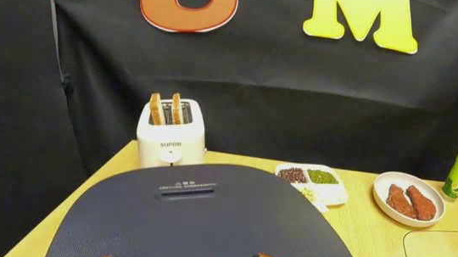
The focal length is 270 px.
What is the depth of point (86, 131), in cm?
86.3
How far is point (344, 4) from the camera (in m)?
0.538
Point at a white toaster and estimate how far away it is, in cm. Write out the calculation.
Pixel: (170, 142)
Endpoints: (136, 134), (204, 129)
Span in pixels = √((204 - 136)² + (134 - 129)²) = 68 px
True span ≈ 11.7 cm
Depth = focal length × true span / span in pixels = 270 × 11.7 / 68 = 46.5 cm
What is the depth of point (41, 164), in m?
0.783
